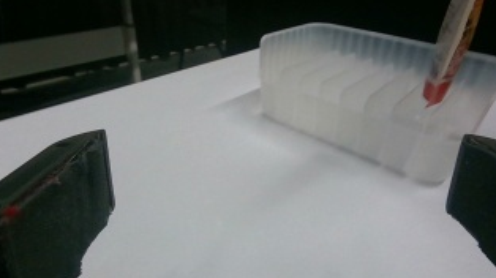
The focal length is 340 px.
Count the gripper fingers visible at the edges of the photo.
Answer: Two
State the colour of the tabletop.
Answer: White
Looking at the picture, what's the actual width of the bin near [354, 101] in mm? Roughly is fine.
Answer: 215
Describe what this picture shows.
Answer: Two dark gripper fingers frame a white tabletop with a translucent plastic container on it, and a narrow item with a red end is at the container's right side.
